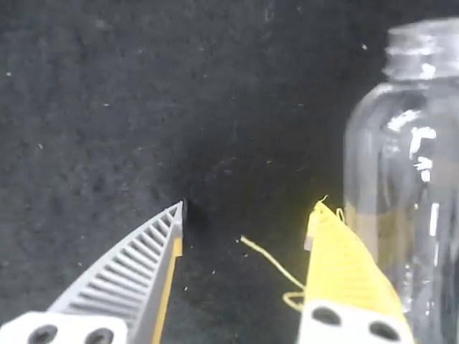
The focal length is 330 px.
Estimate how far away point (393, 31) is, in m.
0.118
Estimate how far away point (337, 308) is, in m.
0.076
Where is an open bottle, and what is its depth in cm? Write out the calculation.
Pixel: (401, 165)
Edges: (401, 26), (401, 297)
Size in the image = 297 - 26 = 271 px
Real size: about 10.0 cm
Distance from the camera = focal length * real size / size in the image = 330 * 10.0 / 271 = 12.2 cm
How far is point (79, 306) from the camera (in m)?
0.082
